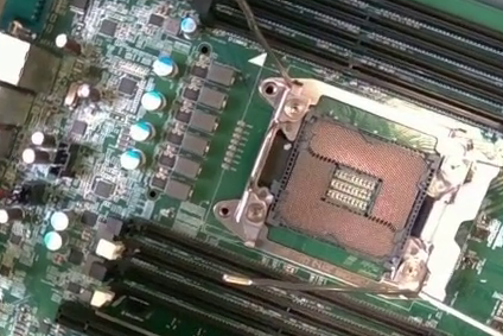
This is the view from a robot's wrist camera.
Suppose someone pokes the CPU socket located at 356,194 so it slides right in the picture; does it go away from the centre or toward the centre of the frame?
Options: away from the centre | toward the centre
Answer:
away from the centre
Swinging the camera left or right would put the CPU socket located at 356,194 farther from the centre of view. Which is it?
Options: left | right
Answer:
left
